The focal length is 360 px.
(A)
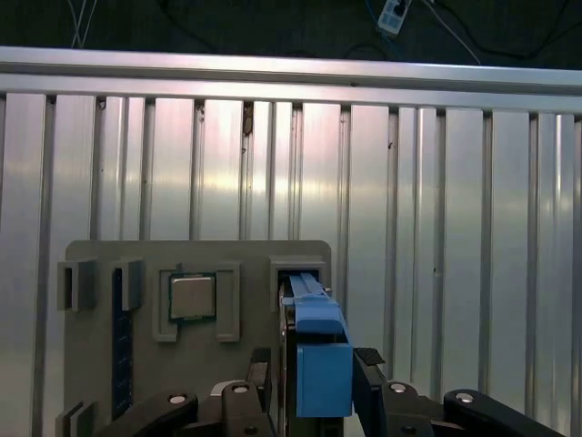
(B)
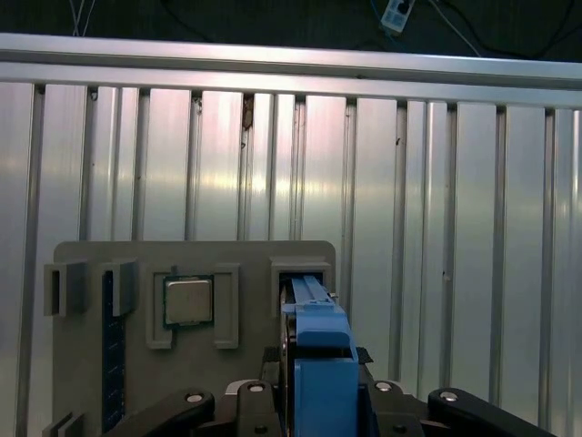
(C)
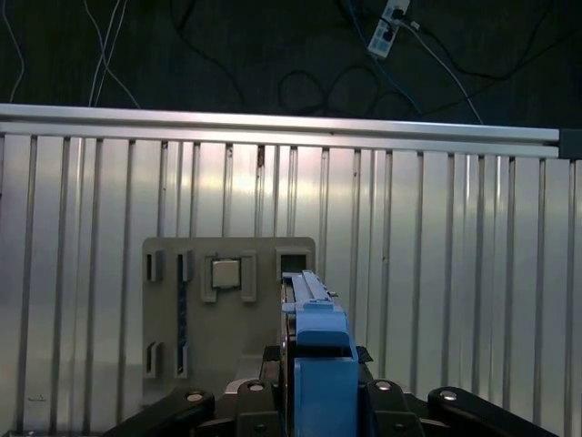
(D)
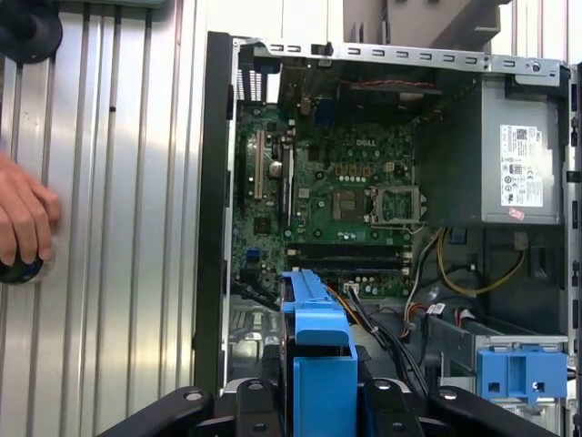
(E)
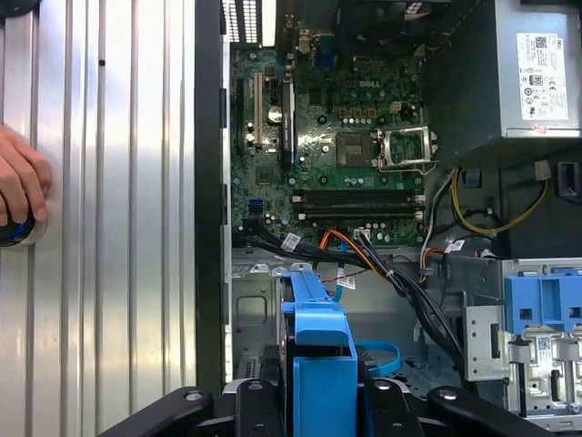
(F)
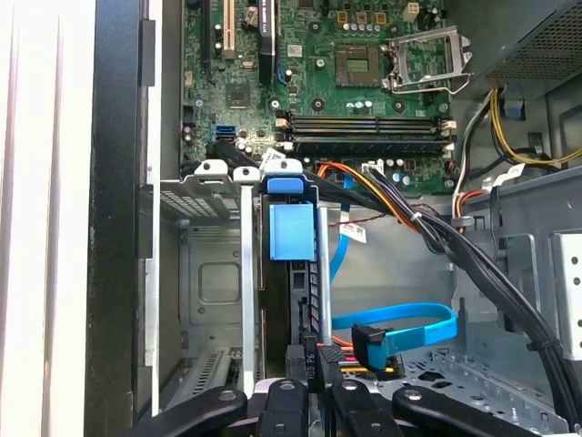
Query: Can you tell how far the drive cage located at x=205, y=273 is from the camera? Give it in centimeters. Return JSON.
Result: {"answer_cm": 31.5}
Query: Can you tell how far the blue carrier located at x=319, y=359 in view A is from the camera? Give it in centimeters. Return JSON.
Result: {"answer_cm": 13.0}
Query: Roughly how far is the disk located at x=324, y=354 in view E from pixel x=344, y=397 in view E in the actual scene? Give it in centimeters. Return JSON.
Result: {"answer_cm": 1.4}
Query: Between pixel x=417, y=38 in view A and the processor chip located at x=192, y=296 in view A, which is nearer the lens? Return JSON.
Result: {"answer": "processor chip located at x=192, y=296 in view A"}
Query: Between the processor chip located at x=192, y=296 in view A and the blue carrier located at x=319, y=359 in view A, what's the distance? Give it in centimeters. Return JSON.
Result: {"answer_cm": 16.4}
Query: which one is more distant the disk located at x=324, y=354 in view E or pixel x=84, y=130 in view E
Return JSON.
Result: {"answer": "pixel x=84, y=130 in view E"}
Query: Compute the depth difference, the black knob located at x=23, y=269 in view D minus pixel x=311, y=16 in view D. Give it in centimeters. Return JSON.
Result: {"answer_cm": -8.0}
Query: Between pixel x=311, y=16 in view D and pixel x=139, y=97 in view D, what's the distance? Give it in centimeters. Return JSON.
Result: {"answer_cm": 26.1}
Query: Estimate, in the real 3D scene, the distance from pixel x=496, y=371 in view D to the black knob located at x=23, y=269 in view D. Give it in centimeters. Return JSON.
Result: {"answer_cm": 51.4}
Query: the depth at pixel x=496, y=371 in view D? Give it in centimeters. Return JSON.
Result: {"answer_cm": 31.9}
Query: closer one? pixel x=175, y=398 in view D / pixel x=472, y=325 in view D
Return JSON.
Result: {"answer": "pixel x=175, y=398 in view D"}
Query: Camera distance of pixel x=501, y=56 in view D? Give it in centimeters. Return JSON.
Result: {"answer_cm": 33.0}
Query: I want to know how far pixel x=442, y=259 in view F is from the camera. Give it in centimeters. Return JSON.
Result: {"answer_cm": 33.8}
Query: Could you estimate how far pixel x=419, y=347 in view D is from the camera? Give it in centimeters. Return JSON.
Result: {"answer_cm": 42.5}
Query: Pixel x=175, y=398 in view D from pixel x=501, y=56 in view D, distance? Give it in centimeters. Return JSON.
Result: {"answer_cm": 38.2}
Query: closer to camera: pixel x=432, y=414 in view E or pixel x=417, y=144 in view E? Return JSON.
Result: {"answer": "pixel x=432, y=414 in view E"}
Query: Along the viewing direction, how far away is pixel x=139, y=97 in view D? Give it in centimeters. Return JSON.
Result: {"answer_cm": 47.5}
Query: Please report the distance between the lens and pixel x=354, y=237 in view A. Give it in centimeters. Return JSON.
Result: {"answer_cm": 29.4}
